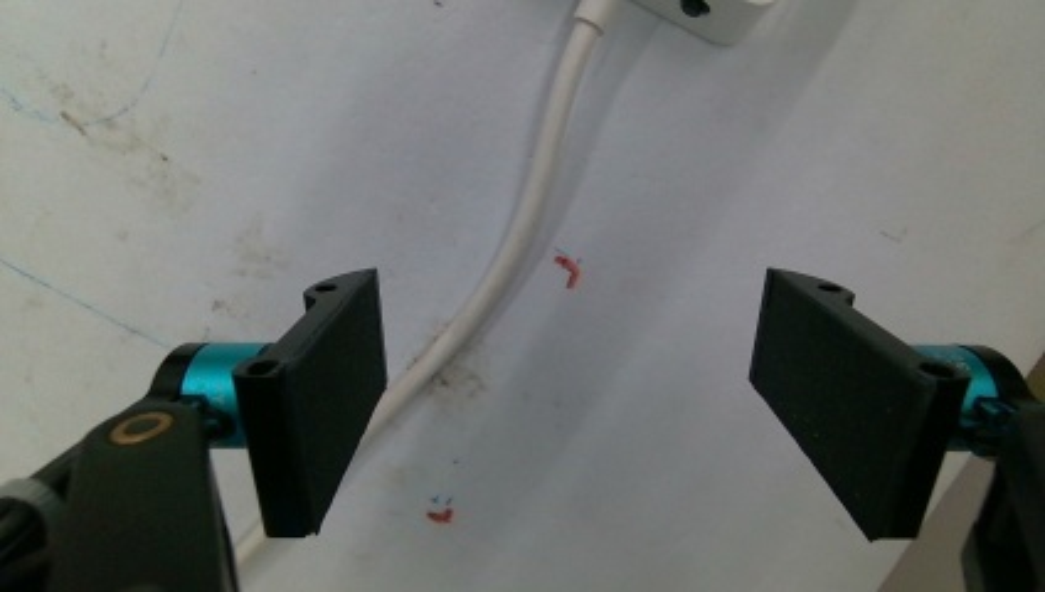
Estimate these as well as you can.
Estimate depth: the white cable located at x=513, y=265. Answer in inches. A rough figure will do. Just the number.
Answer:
7
